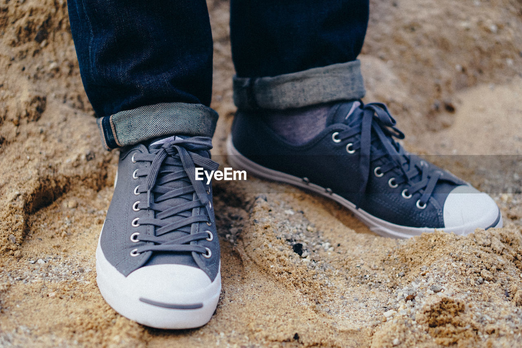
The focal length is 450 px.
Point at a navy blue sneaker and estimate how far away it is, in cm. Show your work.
Pixel: (365, 172)
Edges: (233, 128), (500, 218)
Apparent size = sqrt((500 - 233)^2 + (218 - 128)^2) = 282 px
True size: about 30.4 cm
Depth = focal length * true size / apparent size = 450 * 30.4 / 282 = 48.5 cm
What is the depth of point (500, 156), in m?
0.629
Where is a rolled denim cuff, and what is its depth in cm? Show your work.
Pixel: (300, 87)
Edges: (234, 96), (362, 79)
Apparent size = sqrt((362 - 234)^2 + (96 - 79)^2) = 129 px
True size: about 13.9 cm
Depth = focal length * true size / apparent size = 450 * 13.9 / 129 = 48.5 cm
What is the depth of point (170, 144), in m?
0.400
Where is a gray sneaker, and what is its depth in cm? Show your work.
Pixel: (162, 236)
Edges: (158, 327), (166, 138)
Apparent size = sqrt((166 - 158)^2 + (327 - 138)^2) = 189 px
True size: about 15.7 cm
Depth = focal length * true size / apparent size = 450 * 15.7 / 189 = 37.4 cm
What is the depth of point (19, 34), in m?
0.506
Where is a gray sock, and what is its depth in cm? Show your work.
Pixel: (298, 122)
Edges: (268, 125), (326, 119)
Apparent size = sqrt((326 - 268)^2 + (125 - 119)^2) = 58 px
True size: about 6.4 cm
Depth = focal length * true size / apparent size = 450 * 6.4 / 58 = 49.7 cm
